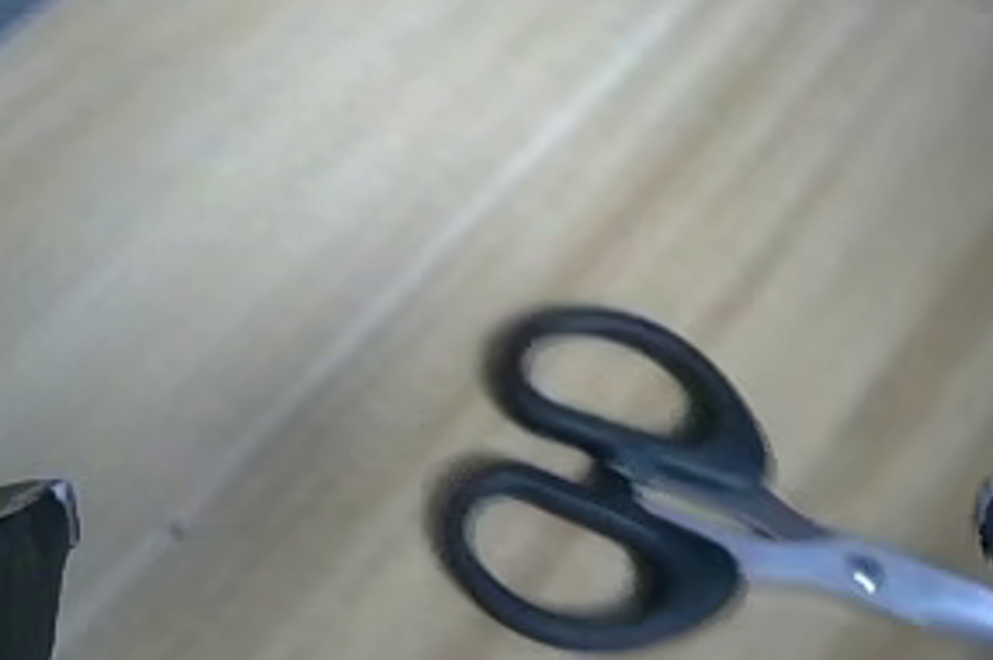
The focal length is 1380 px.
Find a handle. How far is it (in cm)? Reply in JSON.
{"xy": [685, 574], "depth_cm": 23.6}
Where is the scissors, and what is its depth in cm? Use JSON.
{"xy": [678, 498], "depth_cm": 24.2}
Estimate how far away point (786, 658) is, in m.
0.233
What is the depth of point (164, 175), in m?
0.264
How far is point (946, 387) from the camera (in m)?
0.258
